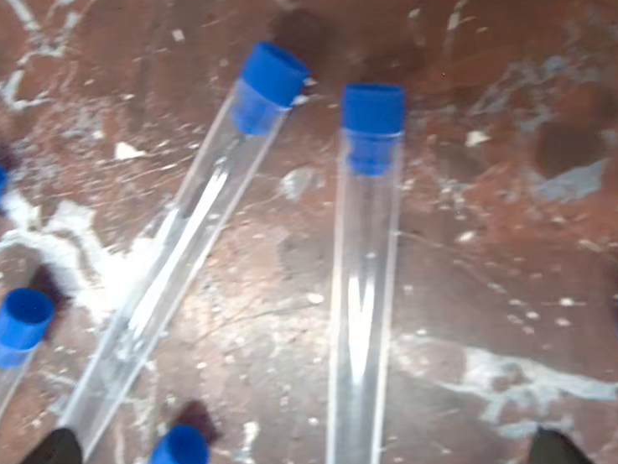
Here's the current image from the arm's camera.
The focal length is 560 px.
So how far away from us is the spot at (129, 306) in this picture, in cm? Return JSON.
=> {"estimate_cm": 18.1}
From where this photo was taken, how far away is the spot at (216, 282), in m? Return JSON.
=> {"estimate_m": 0.173}
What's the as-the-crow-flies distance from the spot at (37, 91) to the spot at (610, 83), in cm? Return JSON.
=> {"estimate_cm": 15.7}
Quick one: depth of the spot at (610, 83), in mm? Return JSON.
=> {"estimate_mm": 134}
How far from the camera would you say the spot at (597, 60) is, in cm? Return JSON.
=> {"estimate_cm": 13.3}
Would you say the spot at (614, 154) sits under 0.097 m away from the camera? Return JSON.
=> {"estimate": false}
